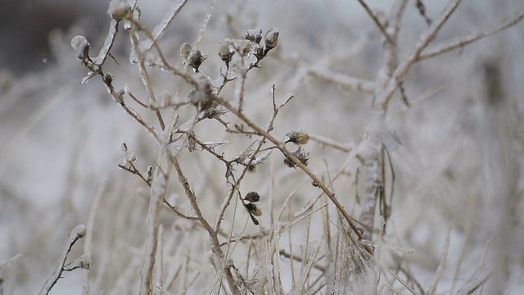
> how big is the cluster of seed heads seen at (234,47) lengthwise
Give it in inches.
2.8 inches
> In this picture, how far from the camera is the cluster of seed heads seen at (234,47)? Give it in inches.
17.4 inches
